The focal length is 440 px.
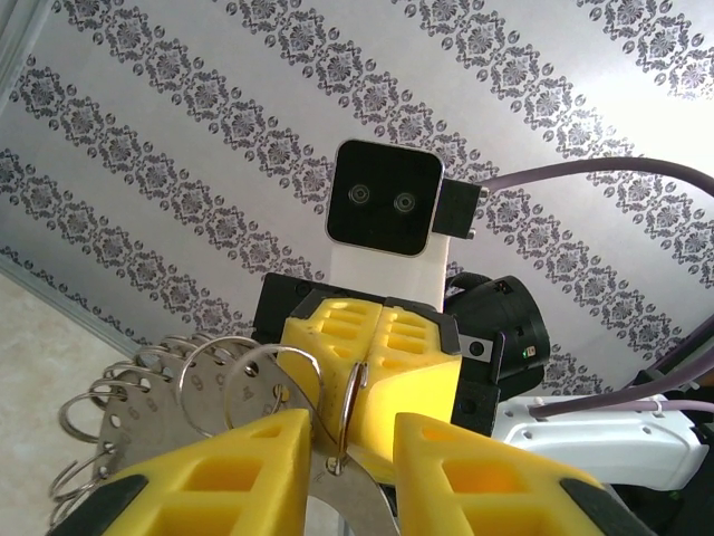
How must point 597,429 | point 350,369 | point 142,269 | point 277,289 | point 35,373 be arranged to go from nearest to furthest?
point 350,369 < point 277,289 < point 597,429 < point 35,373 < point 142,269

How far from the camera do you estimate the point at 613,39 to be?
0.538 metres

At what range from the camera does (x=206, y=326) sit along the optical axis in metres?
0.687

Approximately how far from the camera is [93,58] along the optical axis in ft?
1.876

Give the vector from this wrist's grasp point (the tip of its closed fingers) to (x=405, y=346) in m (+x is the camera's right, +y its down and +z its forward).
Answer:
(0.015, -0.013, 0.031)

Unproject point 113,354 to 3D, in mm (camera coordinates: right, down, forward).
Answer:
(-320, 112, 591)

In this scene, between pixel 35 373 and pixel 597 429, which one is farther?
pixel 35 373

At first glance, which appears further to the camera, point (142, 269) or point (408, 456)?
point (142, 269)

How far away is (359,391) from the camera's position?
0.318 feet

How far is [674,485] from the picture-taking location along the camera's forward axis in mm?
318

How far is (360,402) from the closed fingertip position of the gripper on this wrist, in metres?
0.006

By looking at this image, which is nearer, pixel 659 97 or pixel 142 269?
pixel 659 97

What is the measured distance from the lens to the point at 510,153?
1.926ft

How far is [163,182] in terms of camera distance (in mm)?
620

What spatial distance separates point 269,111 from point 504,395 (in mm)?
473

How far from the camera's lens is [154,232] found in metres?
0.644

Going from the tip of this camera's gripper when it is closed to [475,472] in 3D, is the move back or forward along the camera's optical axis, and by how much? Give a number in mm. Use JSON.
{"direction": "back", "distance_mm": 21}

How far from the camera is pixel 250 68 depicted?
22.34 inches

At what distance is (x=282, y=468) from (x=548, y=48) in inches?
24.61

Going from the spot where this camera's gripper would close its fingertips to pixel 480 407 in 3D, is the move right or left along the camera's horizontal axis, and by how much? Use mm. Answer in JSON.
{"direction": "right", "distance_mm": 51}

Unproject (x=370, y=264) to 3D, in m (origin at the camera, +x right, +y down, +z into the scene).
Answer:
(0.009, -0.003, 0.185)

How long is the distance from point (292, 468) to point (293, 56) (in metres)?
0.582

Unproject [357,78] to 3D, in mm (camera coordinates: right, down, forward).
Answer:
(10, -249, 566)

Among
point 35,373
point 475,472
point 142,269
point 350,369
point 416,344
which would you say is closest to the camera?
point 475,472

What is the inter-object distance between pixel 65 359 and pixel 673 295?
84.2cm

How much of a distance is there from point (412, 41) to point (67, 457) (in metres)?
0.614

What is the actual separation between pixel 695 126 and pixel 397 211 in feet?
1.989
